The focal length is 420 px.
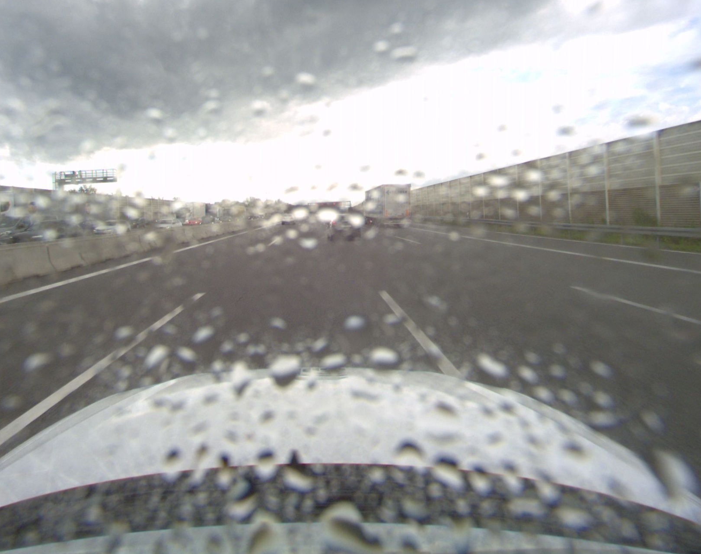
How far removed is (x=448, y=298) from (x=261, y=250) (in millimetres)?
11383

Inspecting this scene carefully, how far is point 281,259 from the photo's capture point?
13.9 meters

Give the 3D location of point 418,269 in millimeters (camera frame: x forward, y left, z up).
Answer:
(11190, -1687, 257)

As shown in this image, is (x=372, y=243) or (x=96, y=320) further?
(x=372, y=243)

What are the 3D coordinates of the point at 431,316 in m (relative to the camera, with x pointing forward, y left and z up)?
(6.35, -1.12, -0.51)

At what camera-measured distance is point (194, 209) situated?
69134 millimetres

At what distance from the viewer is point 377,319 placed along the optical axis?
6154mm

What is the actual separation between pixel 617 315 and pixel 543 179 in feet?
109

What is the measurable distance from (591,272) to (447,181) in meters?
52.9

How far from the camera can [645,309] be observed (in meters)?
6.91

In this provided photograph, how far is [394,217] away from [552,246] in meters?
20.4

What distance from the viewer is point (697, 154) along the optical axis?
22.3 meters

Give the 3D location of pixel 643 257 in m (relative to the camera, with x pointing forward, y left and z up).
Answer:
(13.87, -8.80, 0.71)

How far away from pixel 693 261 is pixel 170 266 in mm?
14844

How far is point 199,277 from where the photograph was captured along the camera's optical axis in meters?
9.94

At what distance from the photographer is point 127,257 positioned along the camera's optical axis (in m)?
14.8

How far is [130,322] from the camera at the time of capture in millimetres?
5936

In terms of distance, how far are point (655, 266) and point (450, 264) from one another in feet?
16.2

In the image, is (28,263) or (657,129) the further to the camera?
(657,129)

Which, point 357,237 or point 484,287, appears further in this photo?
point 357,237

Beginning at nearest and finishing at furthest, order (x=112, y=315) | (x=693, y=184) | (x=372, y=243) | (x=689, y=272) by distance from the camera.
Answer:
(x=112, y=315) < (x=689, y=272) < (x=372, y=243) < (x=693, y=184)

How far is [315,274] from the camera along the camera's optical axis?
10.6 m

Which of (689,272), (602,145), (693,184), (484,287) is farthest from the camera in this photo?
(602,145)
